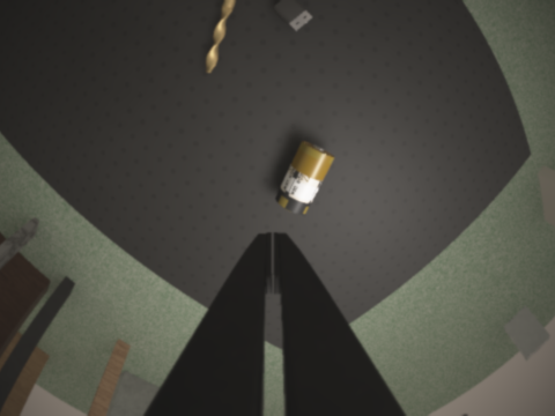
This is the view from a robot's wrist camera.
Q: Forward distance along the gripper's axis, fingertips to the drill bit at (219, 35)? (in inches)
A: 5.1
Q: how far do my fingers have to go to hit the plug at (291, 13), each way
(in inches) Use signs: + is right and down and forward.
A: (0.7, -5.6, 5.1)
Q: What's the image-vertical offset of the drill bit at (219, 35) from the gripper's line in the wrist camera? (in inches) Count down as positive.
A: -4.8
